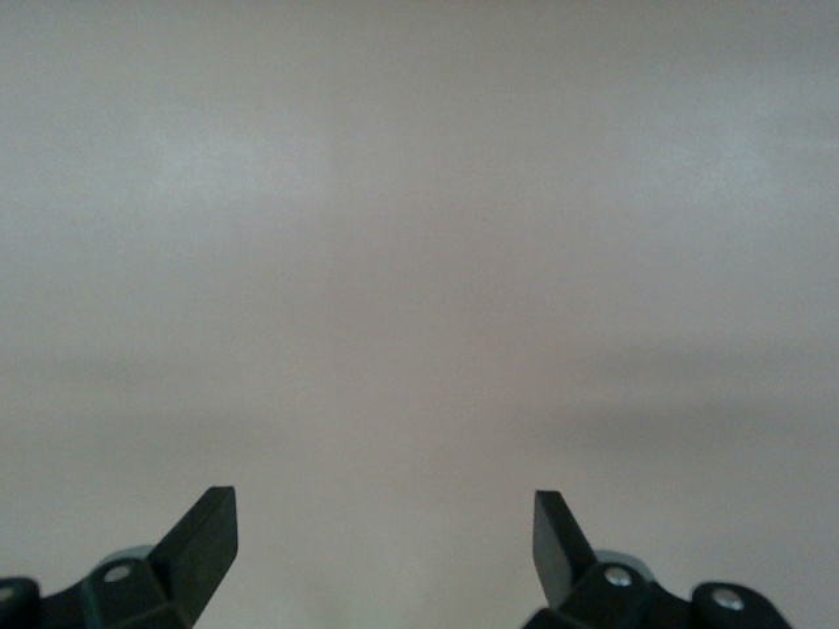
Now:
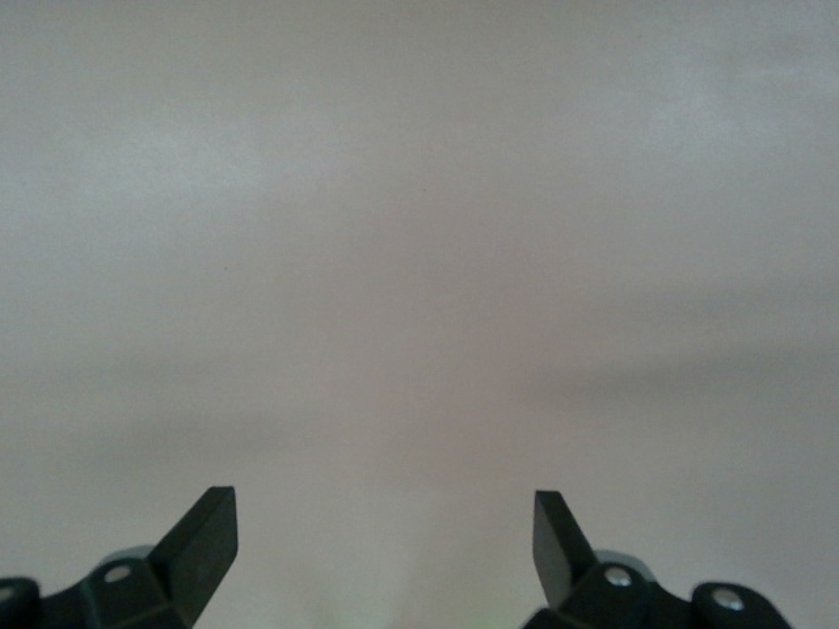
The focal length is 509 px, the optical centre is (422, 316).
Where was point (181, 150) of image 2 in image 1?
[256, 158]
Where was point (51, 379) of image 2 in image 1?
[96, 365]
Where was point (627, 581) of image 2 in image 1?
on the gripper
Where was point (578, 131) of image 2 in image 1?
[635, 180]
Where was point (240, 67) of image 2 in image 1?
[323, 87]
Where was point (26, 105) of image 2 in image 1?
[115, 102]
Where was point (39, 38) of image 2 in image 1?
[138, 43]
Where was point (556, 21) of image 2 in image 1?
[624, 78]
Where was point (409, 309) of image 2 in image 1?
[456, 331]
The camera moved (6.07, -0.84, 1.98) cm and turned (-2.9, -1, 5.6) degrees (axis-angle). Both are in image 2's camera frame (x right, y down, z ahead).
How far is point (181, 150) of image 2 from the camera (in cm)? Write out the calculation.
Same point in image 1: (256, 158)
Lens distortion: small
Without the rotation = (256, 158) rotated by (2.9, 1, -5.6) degrees = (247, 147)
Shift in x = 247 − 181 = 66 px
Pixels from centre = 247 − 422 = -175 px
Depth = (focal length × move right − pixels from centre × move ahead) / shift = (509 × 6.07 − (-175) × 1.98) / 66 = (3089.63 − (-346.5)) / 66 = 3436.13 / 66 = 52.1 cm
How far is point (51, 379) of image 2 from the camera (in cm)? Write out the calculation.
Same point in image 1: (96, 365)
Lens distortion: small
Without the rotation = (96, 365) rotated by (2.9, 1, -5.6) degrees = (115, 369)
Shift in x = 115 − 51 = 64 px
Pixels from centre = 115 − 422 = -307 px
Depth = (focal length × move right − pixels from centre × move ahead) / shift = (509 × 6.07 − (-307) × 1.98) / 64 = (3089.63 − (-607.86)) / 64 = 3697.49 / 64 = 57.8 cm
